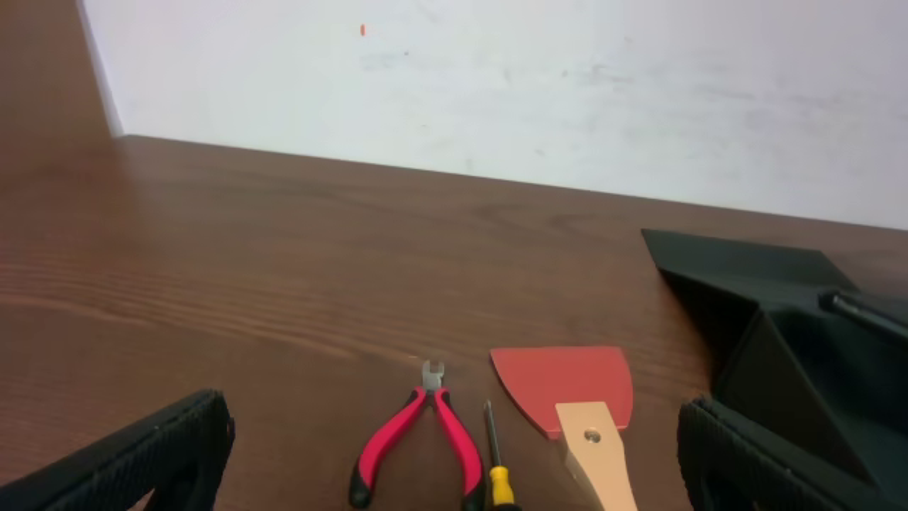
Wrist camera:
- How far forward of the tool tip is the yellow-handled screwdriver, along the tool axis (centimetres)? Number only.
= 10.2
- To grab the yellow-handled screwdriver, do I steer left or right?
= right
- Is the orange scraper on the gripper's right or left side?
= right
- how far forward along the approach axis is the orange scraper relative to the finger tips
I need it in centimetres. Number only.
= 16.9
